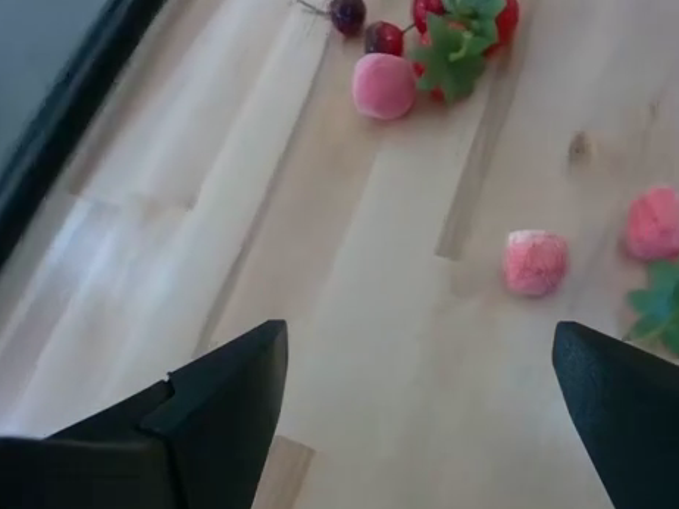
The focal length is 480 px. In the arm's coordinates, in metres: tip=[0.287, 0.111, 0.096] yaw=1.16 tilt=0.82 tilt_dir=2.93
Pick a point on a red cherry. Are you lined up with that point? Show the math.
Red cherry: at (382, 33)
Going straight down, the gripper lands at: (452, 403)
Error right in the image ≈ -0.021 m
Error up in the image ≈ 0.178 m
Image right, in the arm's axes = (cos(yaw), sin(yaw)) = (cos(1.16), sin(1.16)) = (0.399, 0.917)
Image up, in the arm's axes = (-sin(yaw), cos(yaw)) = (-0.917, 0.399)
Move = error right × image right + error up × image up = -0.021 × (0.399, 0.917) + 0.178 × (-0.917, 0.399) = (-0.172, 0.052) m
Target = tip + move = (0.287, 0.111) + (-0.172, 0.052) = (0.115, 0.163) m
Length of the move = √((-0.172)² + 0.052²) = 0.180 m
Lined up (within 0.02 m)? 0.180 ≥ 0.02, so no
